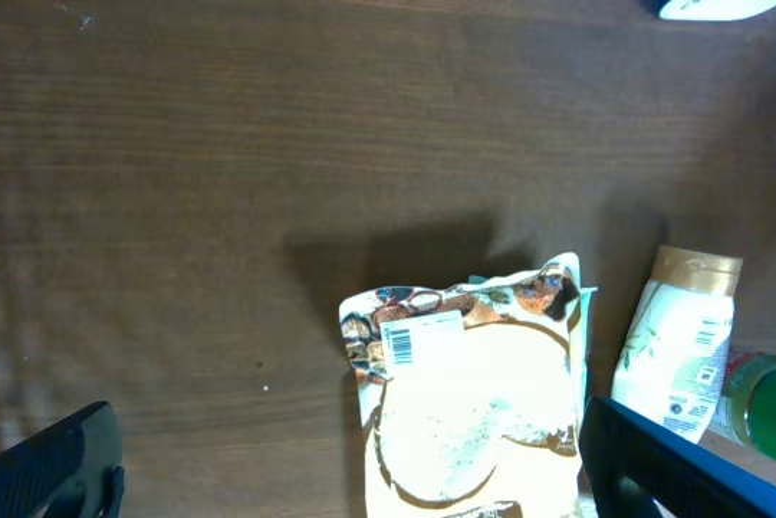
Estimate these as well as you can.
Does the small barcode at 401,344 sit on the left-hand side of the gripper in this picture?
A: No B: Yes
A
How far is the gold cap at 701,272 laterally from where the fingertips are?
A: left 23 centimetres B: right 23 centimetres
B
